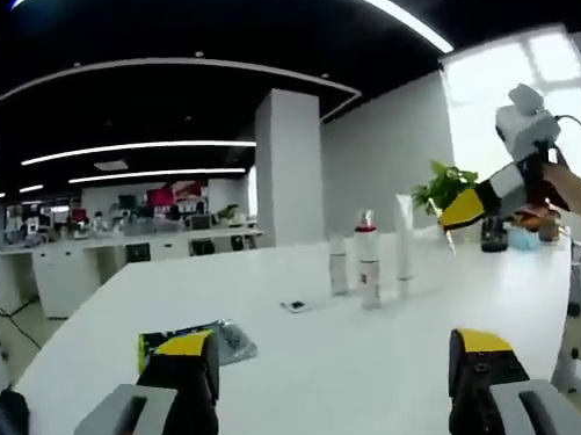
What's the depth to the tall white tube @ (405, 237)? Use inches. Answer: 16.3
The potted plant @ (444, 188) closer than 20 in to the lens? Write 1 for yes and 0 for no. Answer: 0
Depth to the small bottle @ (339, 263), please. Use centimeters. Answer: 46.5
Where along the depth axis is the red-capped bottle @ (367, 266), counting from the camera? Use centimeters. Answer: 38.4
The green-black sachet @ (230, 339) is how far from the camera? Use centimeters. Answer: 31.0
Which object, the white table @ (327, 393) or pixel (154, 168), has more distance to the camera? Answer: pixel (154, 168)
